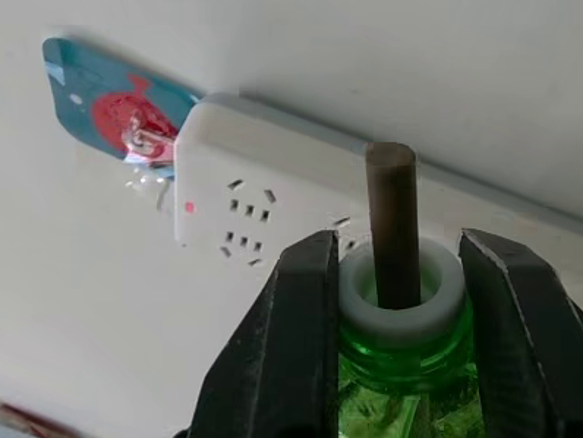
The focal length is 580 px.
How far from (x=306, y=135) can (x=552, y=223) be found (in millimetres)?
91

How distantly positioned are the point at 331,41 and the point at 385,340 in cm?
11.7

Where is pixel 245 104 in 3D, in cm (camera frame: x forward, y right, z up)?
(20.4, -1.6, 4.0)

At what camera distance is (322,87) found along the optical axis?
0.193 metres

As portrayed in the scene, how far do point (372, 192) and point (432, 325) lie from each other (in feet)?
0.070

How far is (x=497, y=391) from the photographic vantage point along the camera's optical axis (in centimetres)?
7.6

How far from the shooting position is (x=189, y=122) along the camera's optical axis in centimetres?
20.2

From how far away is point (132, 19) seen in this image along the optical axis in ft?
0.643

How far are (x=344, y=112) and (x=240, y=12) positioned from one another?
0.049 meters

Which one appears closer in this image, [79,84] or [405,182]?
[405,182]

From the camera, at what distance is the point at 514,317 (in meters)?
0.070

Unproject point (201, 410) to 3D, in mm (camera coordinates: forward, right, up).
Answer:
(67, -10, -22)

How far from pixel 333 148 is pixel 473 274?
0.376ft

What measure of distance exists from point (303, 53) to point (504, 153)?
7.5 cm

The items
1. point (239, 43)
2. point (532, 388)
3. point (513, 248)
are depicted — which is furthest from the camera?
point (239, 43)

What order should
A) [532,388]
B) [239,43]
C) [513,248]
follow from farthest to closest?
[239,43] > [513,248] > [532,388]

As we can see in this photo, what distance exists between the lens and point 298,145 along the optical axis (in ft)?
0.648

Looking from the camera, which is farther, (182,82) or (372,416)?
(182,82)

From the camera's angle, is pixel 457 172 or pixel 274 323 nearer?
pixel 274 323

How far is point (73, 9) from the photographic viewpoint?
201 mm

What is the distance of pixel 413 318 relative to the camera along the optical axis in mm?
82

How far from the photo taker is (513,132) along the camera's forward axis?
177mm

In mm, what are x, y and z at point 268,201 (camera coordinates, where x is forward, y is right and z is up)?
(210, -8, 6)
